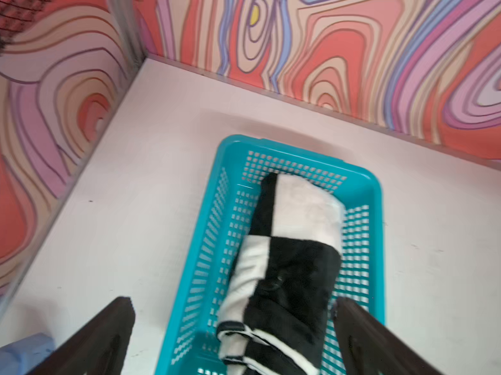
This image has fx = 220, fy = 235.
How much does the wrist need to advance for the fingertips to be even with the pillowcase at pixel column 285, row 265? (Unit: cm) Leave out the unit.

16.0

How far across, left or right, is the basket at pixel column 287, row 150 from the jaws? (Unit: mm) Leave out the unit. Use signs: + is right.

+92

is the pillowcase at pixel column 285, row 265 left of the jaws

No

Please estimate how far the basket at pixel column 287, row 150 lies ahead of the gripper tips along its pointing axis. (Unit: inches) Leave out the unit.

10.6

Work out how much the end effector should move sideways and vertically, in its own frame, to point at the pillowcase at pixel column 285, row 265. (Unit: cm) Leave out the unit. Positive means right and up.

(+7.7, -13.7)

